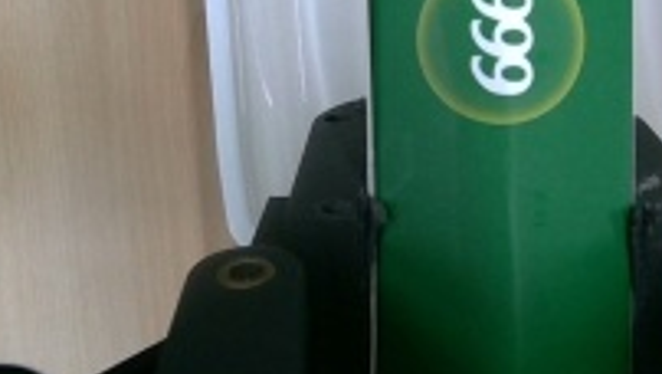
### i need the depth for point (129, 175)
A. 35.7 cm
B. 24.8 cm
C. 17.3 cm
A

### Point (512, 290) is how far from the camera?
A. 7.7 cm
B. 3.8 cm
A

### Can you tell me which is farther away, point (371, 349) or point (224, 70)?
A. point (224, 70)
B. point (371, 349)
A

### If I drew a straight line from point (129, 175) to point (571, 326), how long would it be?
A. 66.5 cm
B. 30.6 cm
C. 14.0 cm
B

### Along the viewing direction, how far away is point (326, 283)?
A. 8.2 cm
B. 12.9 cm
A

